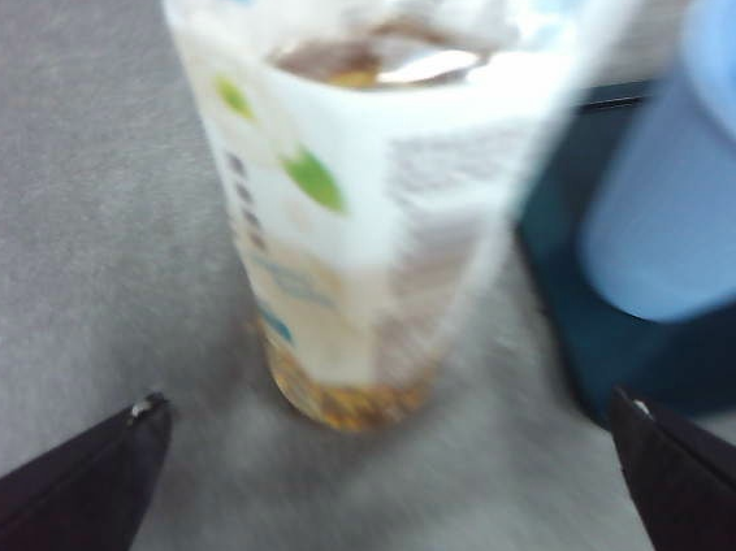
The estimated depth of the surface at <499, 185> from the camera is 11 cm.
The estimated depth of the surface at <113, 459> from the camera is 10 cm.
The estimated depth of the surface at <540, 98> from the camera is 9 cm.
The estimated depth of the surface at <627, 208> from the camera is 20 cm.
